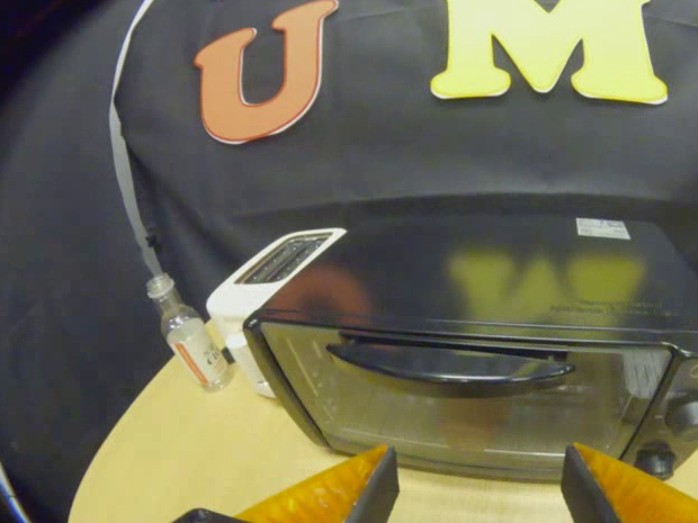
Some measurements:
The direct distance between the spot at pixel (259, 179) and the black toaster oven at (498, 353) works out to 0.59 metres.
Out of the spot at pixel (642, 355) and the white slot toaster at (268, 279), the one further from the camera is the white slot toaster at (268, 279).
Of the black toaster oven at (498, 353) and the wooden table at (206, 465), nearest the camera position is the black toaster oven.
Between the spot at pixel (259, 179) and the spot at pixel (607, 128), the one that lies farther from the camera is the spot at pixel (259, 179).
